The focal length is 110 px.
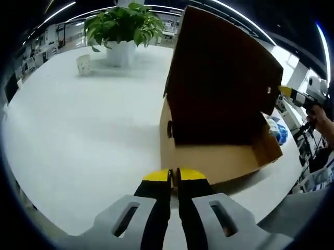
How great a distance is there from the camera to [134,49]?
41.3cm

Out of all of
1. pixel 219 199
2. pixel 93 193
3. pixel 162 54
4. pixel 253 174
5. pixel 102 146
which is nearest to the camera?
pixel 219 199

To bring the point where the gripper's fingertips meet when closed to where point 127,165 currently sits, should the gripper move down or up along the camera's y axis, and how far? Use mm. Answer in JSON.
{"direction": "down", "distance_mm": 32}

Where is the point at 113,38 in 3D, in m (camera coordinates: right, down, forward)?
(-0.220, -0.313, 0.288)

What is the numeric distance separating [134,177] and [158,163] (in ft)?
0.178

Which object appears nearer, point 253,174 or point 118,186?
point 118,186

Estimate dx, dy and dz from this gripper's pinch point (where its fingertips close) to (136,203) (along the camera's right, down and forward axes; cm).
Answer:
(-2.0, 0.1, -7.2)

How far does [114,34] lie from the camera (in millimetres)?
271

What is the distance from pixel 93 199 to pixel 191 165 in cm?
19.9

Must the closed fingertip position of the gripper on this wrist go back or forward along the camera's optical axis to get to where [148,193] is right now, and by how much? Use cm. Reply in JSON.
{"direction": "back", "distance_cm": 5.8}

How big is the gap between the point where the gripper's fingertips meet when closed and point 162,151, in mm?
65

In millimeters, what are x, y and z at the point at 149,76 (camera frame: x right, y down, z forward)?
(-87, -178, 407)

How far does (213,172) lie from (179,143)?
9.4 cm

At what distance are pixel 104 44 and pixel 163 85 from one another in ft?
0.993

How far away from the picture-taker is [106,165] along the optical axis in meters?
0.170

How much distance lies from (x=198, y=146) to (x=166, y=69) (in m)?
0.400

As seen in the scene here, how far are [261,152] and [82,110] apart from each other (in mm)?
519

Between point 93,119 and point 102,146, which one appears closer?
point 102,146

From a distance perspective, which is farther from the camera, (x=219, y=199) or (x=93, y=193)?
(x=93, y=193)

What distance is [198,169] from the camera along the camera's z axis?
196 mm

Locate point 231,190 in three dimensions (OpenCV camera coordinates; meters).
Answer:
(0.131, 0.153, 0.183)

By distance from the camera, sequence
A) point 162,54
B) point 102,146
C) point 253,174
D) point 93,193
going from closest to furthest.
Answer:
1. point 93,193
2. point 102,146
3. point 253,174
4. point 162,54

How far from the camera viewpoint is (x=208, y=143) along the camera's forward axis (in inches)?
9.25

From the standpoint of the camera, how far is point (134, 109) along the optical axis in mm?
275

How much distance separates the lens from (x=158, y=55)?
24.61 inches

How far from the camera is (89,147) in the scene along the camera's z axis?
0.599 ft

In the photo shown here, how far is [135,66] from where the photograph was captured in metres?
0.446
